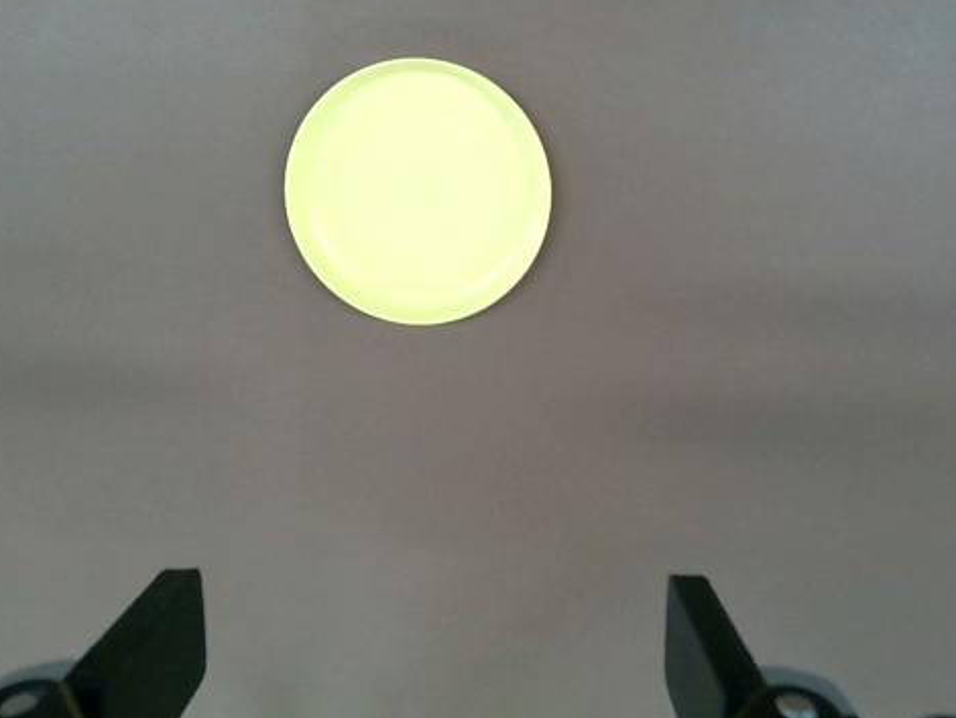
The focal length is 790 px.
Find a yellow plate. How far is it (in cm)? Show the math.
Pixel: (420, 190)
Edge pixels: (285, 191), (552, 191)
Size in the image = 552 − 285 = 267 px
Physical size ≈ 18.6 cm
Distance = focal length × physical size / size in the image = 790 × 18.6 / 267 = 55.0 cm
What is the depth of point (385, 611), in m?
0.648
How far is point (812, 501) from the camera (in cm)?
62.5
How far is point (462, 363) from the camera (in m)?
0.595
